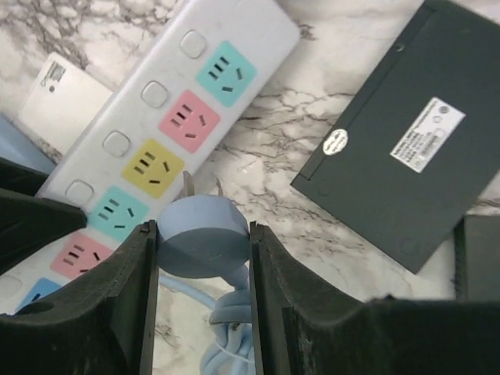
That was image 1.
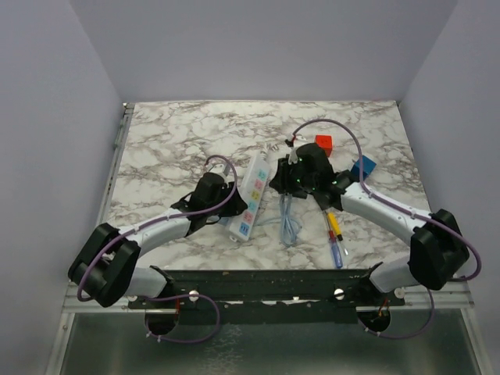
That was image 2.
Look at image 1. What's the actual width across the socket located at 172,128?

32 mm

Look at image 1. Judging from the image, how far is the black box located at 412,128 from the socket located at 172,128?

157 mm

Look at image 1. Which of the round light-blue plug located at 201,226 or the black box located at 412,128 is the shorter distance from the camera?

the round light-blue plug

